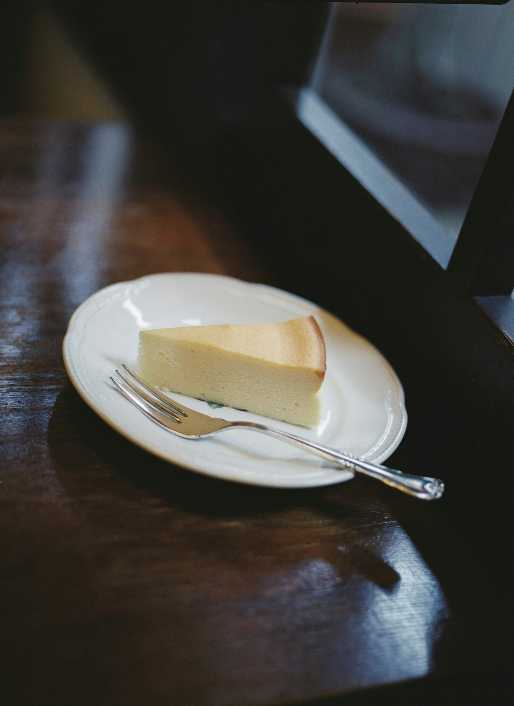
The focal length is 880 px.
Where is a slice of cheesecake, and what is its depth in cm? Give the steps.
Pixel: (241, 366)
Edge pixels: (139, 354), (323, 376)
Size in the image = √((323 - 139)² + (376 - 354)²) = 185 px
Real size ≈ 10.0 cm
Distance = focal length · real size / size in the image = 880 · 10.0 / 185 = 47.6 cm
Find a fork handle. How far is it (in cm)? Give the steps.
Pixel: (358, 464)
Edge pixels: (235, 421), (440, 493)
Size in the image = √((440 - 235)² + (493 - 421)²) = 217 px
Real size ≈ 10.3 cm
Distance = focal length · real size / size in the image = 880 · 10.3 / 217 = 41.8 cm
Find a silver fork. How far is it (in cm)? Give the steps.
Pixel: (215, 424)
Edge pixels: (111, 379), (442, 492)
Size in the image = √((442 - 111)² + (492 - 379)²) = 350 px
Real size ≈ 17.4 cm
Distance = focal length · real size / size in the image = 880 · 17.4 / 350 = 43.7 cm
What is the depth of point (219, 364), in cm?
47.3
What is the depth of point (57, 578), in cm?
37.6
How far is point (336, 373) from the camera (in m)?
0.510
